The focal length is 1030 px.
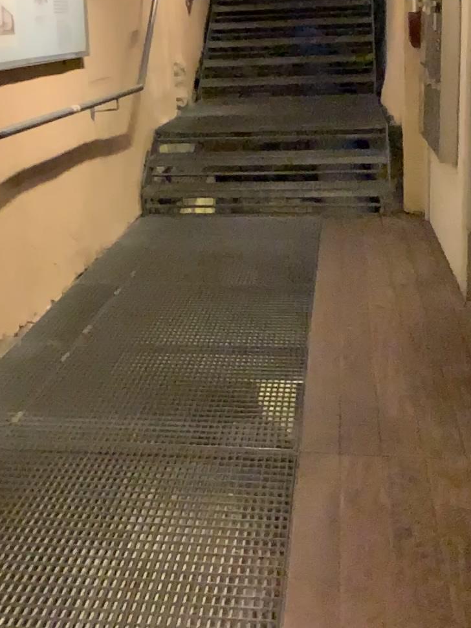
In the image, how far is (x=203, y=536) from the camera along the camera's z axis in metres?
2.69

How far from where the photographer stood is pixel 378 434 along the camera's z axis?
3276mm

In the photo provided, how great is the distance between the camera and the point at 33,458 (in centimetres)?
314

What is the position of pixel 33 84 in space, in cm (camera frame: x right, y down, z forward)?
(-93, -106, 466)

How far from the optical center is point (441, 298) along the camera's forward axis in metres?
4.69

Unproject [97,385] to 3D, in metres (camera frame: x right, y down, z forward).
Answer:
(-0.50, 0.26, 3.72)

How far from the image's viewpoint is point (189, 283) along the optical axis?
5.00m

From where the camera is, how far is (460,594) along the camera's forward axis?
7.84 ft

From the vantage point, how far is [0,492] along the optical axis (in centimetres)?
292

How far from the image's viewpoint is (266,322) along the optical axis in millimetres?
4400

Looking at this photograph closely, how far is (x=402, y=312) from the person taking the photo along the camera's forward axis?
177 inches
